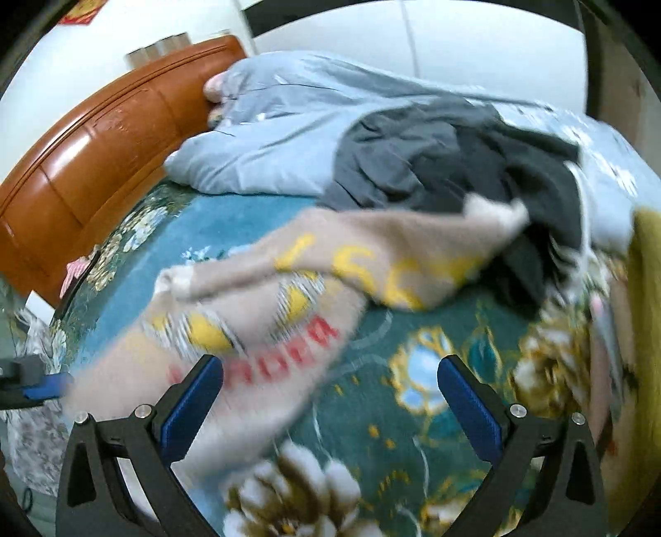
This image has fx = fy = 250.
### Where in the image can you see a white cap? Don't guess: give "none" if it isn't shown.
none

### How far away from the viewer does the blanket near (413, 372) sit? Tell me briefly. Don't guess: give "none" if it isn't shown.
223 mm from the camera.

